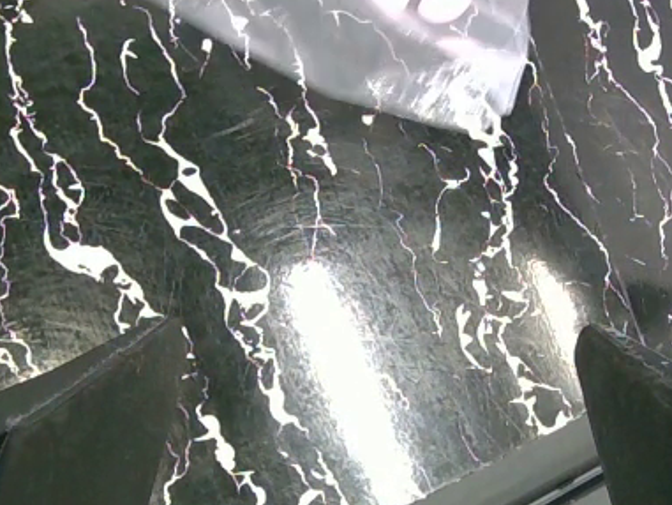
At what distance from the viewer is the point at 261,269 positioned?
0.350 metres

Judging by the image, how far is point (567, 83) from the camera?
398mm

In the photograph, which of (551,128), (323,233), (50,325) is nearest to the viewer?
(50,325)

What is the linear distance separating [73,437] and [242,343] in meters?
0.242

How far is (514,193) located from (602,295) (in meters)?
0.080

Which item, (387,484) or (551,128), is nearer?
(387,484)

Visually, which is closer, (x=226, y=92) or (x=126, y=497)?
(x=126, y=497)

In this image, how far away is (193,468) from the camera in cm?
33.4

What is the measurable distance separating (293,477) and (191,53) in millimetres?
218

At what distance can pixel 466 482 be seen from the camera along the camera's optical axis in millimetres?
365

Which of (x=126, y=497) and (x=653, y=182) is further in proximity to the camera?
(x=653, y=182)

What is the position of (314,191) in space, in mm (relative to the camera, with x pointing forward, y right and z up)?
(359, -10, 32)

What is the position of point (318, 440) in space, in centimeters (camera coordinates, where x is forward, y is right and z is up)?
(34.8, -0.8, -9.5)

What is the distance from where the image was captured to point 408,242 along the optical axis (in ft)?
1.206

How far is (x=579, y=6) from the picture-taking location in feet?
1.326

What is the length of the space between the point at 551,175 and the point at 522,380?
0.118 metres

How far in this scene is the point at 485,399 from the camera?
14.53 inches

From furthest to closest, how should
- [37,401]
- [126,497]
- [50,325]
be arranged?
[50,325] > [126,497] > [37,401]

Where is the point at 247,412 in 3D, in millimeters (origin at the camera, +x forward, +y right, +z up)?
(342, -43, -78)

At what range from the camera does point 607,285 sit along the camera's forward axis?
39.1cm

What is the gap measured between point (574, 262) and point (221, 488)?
226mm

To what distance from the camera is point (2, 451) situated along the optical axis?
0.281ft

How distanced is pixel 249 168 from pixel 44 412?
0.869 ft
